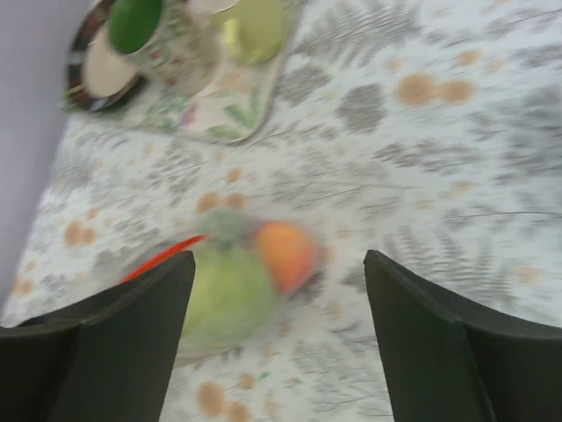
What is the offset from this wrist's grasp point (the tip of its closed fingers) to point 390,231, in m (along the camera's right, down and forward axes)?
(0.115, -0.002, 0.209)

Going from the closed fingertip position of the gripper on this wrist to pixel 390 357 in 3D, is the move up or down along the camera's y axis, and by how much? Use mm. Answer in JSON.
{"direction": "down", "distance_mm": 29}

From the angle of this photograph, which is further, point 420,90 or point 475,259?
point 420,90

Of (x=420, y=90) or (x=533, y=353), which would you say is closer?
(x=533, y=353)

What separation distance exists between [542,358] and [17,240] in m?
0.81

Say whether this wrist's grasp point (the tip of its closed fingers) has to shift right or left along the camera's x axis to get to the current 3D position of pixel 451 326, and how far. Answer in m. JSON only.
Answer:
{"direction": "right", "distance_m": 0.038}

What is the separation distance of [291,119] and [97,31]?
0.44 metres

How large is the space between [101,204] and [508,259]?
56.0 cm

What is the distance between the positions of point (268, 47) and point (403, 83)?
0.17 metres

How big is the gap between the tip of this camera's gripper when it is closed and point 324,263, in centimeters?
24.1

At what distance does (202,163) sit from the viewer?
1.580 ft

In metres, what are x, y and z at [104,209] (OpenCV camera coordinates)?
(-0.283, -0.008, 0.551)

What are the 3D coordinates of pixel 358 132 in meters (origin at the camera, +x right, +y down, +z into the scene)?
(0.088, -0.094, 0.393)

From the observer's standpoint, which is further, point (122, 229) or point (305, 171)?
point (122, 229)

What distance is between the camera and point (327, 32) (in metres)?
0.43

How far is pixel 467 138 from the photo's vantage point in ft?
1.12

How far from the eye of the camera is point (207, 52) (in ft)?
1.54

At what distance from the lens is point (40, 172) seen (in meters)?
0.65

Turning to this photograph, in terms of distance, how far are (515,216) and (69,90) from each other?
692 millimetres

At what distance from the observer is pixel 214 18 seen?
0.37m

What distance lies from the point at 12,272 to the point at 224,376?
0.52 m

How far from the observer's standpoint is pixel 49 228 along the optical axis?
23.82 inches

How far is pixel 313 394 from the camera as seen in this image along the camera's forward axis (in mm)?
362

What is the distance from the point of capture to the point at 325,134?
41.0 cm

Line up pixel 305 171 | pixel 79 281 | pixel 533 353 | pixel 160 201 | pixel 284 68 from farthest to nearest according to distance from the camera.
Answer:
pixel 79 281
pixel 160 201
pixel 284 68
pixel 305 171
pixel 533 353

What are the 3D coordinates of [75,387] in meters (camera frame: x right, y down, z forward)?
(-0.040, 0.033, 0.066)

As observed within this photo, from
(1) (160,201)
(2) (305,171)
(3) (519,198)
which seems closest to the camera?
(3) (519,198)
